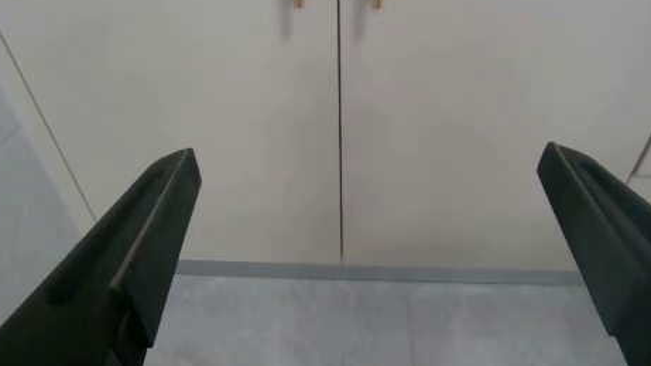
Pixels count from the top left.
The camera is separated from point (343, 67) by 21 in.
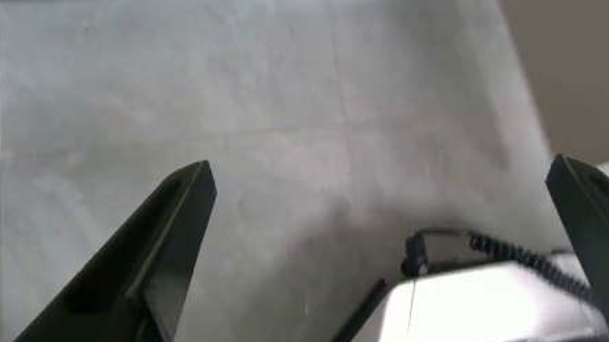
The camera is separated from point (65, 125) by 30 in.
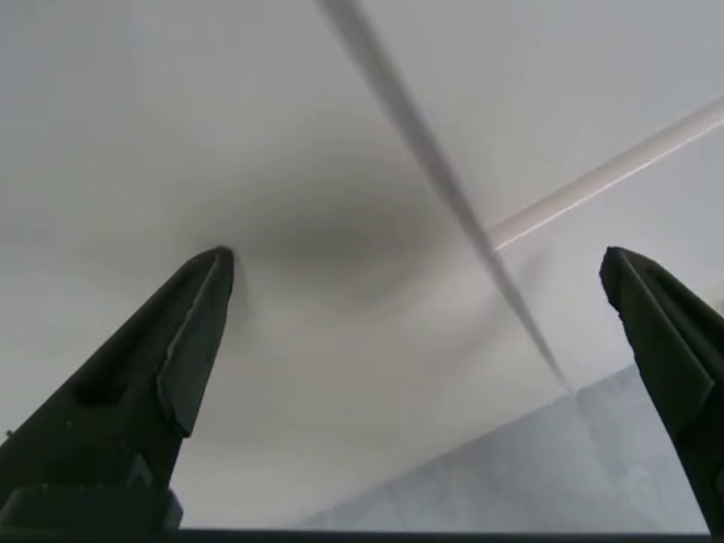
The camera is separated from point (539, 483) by 24 in.
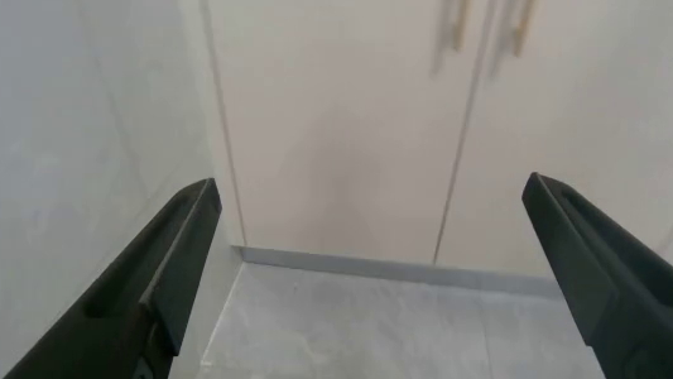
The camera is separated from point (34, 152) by 16 in.
